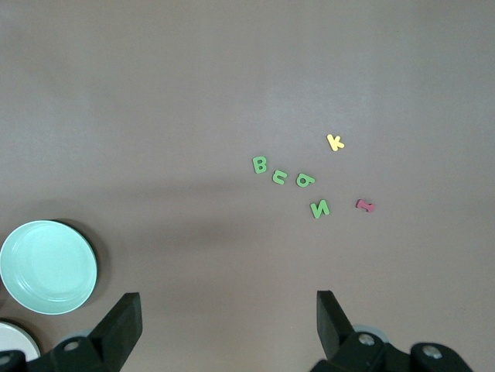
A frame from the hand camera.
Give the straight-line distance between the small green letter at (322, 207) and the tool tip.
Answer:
The distance separating the small green letter at (322, 207) from the fingertips is 449 millimeters.
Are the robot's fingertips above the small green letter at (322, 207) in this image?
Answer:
No.
